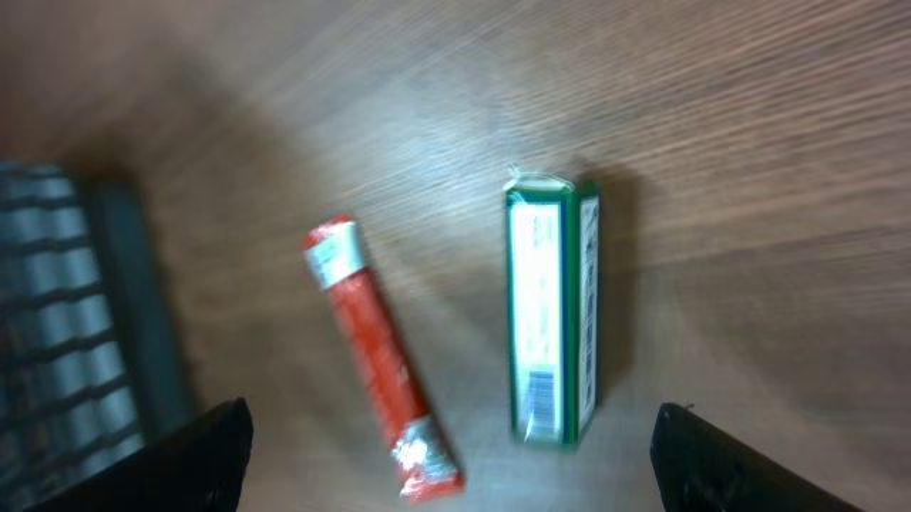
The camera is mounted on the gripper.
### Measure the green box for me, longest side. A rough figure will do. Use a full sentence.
At its longest, the green box measures roughly 4 inches.

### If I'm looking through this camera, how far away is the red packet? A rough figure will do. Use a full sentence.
The camera is separated from the red packet by 9 inches.

